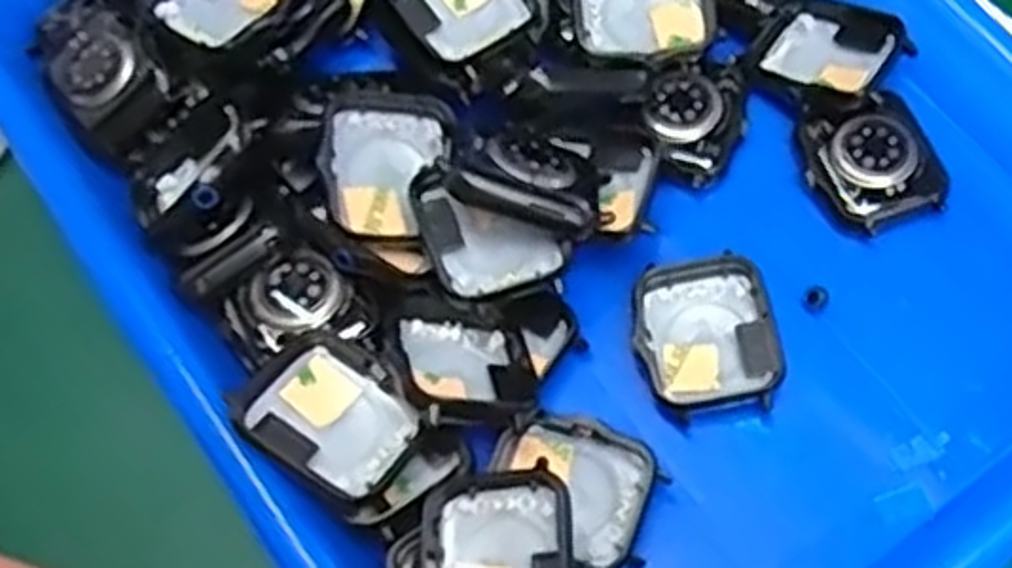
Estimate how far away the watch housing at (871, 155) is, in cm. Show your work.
Edges: (818, 101), (869, 236)
Real span: about 4.3 cm
Apparent span = sqrt((869 - 818)^2 + (236 - 101)^2) = 144 px
Focal length: about 1170 px
Distance = focal length * real span / apparent span = 1170 * 4.3 / 144 = 34.9 cm
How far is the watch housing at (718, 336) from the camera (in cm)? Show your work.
Edges: (707, 259), (707, 411)
Real span: about 4.3 cm
Apparent span = 411 - 259 = 152 px
Distance = focal length * real span / apparent span = 1170 * 4.3 / 152 = 33.1 cm
